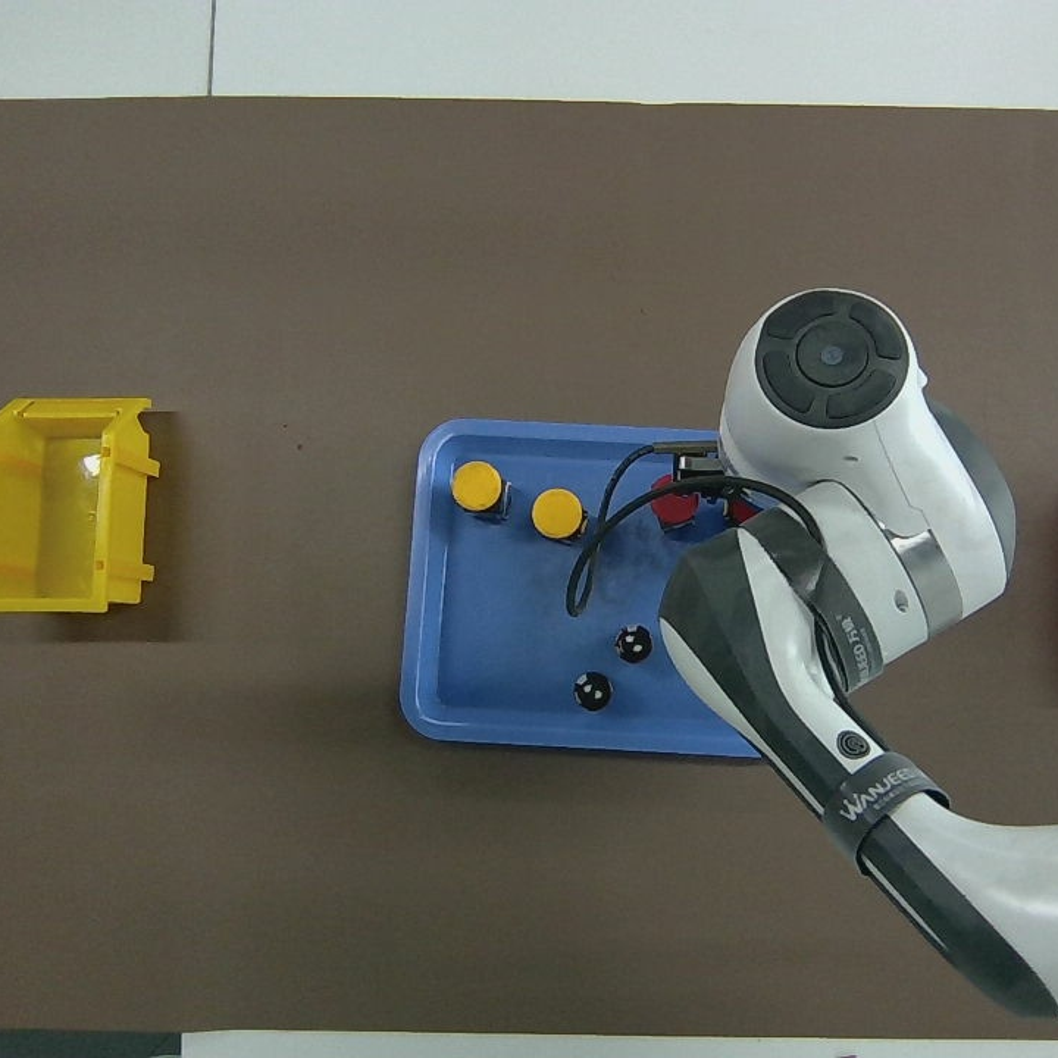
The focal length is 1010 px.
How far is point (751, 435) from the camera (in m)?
0.494
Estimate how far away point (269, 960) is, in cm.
81.6
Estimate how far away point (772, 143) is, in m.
0.889
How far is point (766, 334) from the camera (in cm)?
46.4
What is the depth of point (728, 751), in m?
0.816
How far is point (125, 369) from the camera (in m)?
0.876
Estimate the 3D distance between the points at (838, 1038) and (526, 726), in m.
0.354
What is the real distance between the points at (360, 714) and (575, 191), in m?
0.489
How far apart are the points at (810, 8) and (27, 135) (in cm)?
71.2
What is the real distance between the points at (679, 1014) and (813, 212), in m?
0.687
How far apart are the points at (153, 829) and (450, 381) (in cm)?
44.2
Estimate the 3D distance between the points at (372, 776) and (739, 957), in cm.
33.5
